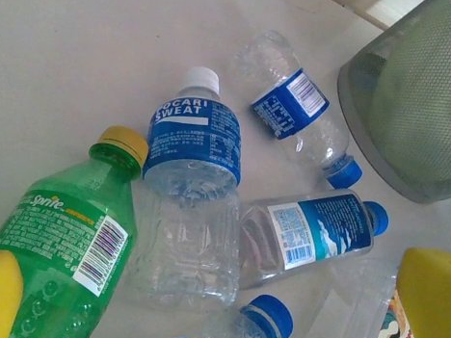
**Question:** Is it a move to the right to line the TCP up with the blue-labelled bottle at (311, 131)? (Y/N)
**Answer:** Y

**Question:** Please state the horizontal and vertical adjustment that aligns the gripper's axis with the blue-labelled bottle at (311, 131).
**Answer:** 9.0 cm to the right, then 7.0 cm down

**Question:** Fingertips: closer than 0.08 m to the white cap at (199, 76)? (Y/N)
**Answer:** N

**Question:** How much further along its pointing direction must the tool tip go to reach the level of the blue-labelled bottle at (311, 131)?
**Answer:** 22.0 cm

